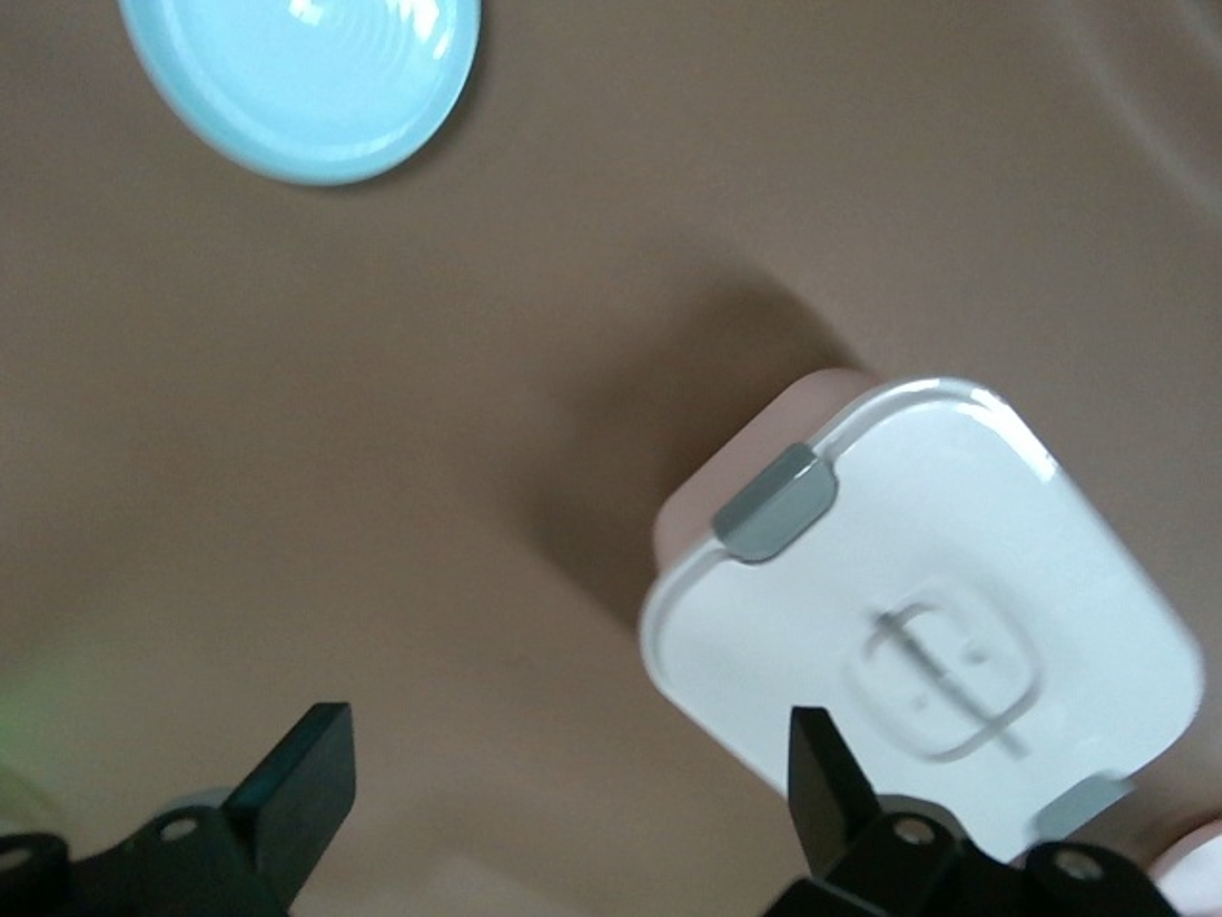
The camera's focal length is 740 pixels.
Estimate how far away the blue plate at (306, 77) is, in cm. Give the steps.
Real span ~ 16.4 cm
Edges: (159, 92), (461, 92)
Span in the image = 461 - 159 = 302 px
Depth = focal length * real span / span in the image = 740 * 16.4 / 302 = 40.2 cm
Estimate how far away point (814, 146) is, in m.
0.461
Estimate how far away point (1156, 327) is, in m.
0.526
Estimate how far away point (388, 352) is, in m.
0.482
